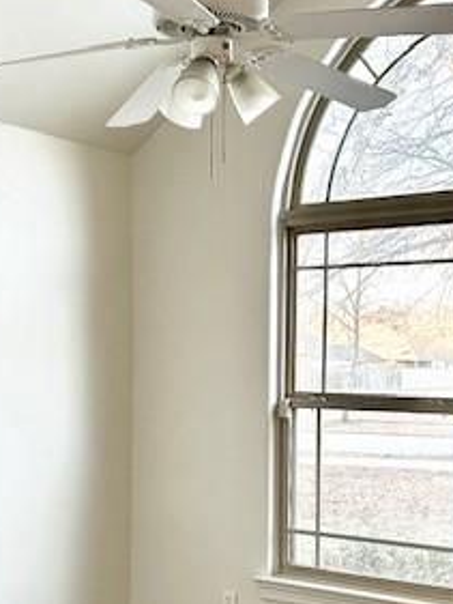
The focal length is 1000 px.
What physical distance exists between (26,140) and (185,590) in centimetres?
207

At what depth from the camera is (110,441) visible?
4599mm

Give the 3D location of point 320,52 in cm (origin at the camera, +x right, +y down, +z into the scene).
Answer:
(39, -100, 415)

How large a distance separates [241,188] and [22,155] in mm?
918

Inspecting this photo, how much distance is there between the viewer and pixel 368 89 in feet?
7.99

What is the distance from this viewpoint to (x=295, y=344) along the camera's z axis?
426 centimetres

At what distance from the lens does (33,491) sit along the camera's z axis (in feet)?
13.9

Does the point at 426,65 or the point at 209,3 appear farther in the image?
the point at 426,65

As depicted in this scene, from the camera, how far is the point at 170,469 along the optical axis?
14.9 ft

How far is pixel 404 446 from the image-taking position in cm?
393

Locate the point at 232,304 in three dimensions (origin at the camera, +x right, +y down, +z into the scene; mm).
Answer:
(29, 13, 4349)

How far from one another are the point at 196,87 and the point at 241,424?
225 centimetres

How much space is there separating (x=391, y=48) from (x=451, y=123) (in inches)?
16.6

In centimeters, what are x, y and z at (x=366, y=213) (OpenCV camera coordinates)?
(56, -35, 405)

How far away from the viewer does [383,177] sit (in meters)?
4.07

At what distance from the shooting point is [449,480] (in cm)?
380

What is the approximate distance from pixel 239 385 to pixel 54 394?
2.62 ft

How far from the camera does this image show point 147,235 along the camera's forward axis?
4661mm

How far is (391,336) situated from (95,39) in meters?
1.64

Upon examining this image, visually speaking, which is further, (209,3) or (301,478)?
(301,478)

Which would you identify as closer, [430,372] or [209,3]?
[209,3]
